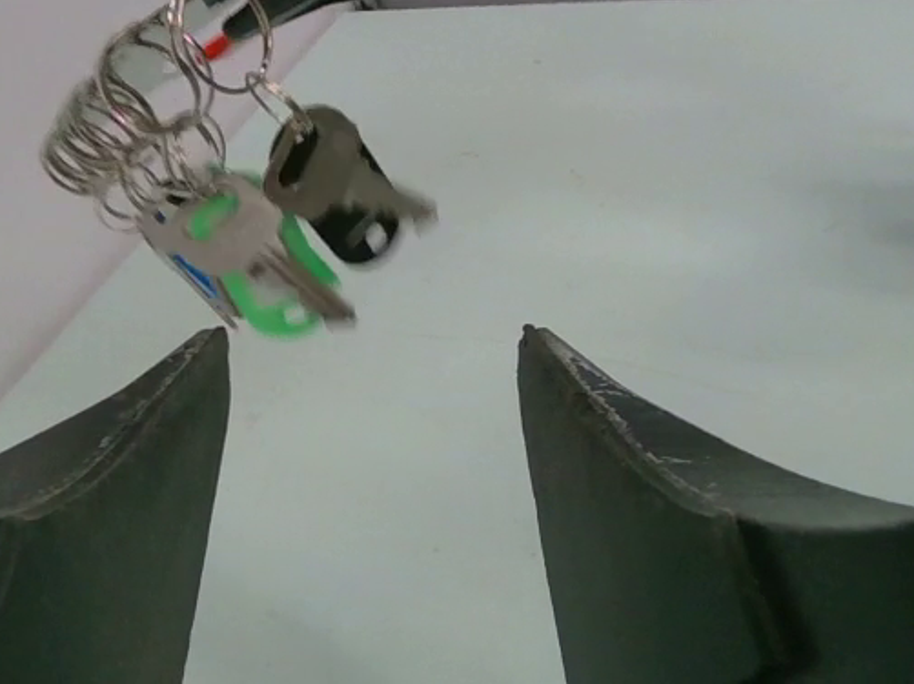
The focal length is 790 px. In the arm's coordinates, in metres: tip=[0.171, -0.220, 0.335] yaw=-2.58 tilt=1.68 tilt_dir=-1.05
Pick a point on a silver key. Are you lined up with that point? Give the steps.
Silver key: at (244, 248)
Where the gripper would land if it went straight down: below the image
Offset right in the image ≈ -0.030 m
Offset up in the image ≈ 0.034 m
Image right, in the arm's axes = (cos(yaw), sin(yaw)) = (cos(-2.58), sin(-2.58)) = (-0.846, -0.533)
Image up, in the arm's axes = (-sin(yaw), cos(yaw)) = (0.533, -0.846)
Move = offset right × image right + offset up × image up = -0.030 × (-0.846, -0.533) + 0.034 × (0.533, -0.846) = (0.044, -0.013) m
New position = tip + move = (0.171, -0.220) + (0.044, -0.013) = (0.215, -0.233) m
Distance to move = √(0.044² + (-0.013)²) = 0.046 m
Lined up (within 0.02 m)? 0.046 ≥ 0.02, so no
